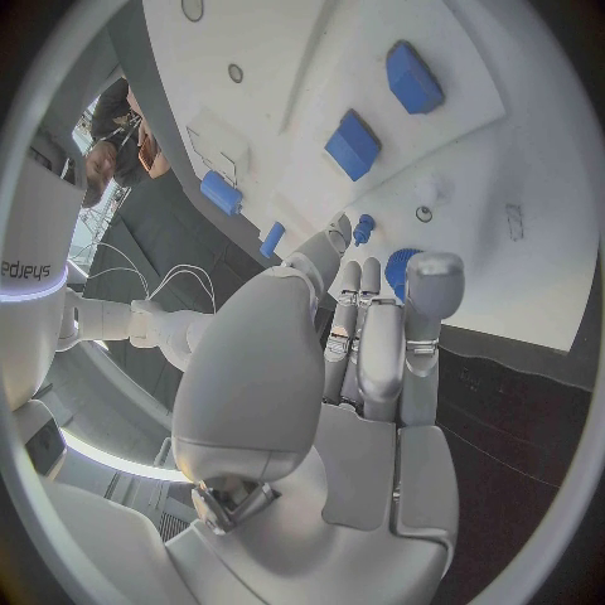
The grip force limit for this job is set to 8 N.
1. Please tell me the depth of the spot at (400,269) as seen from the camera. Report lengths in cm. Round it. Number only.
13
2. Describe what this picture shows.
A grey robotic hand reaches over a white table with several blue objects on it, while a person and a white robot body are visible at the left.
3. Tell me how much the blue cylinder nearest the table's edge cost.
Can't tell from the photo
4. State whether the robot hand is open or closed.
Open, fingers extended
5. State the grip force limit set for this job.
The grip force limit is 8 N.
